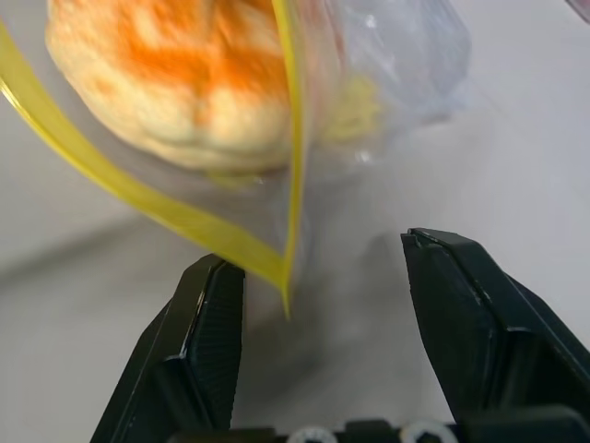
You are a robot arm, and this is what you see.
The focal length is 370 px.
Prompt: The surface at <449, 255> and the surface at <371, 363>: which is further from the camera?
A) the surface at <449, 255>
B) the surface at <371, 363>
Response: B

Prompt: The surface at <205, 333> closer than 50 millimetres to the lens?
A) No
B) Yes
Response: A

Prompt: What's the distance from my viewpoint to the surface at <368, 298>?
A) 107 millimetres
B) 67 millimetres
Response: A

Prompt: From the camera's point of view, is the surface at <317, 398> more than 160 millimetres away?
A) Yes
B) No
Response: B

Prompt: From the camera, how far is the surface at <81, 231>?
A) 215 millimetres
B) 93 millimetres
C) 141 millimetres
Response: B

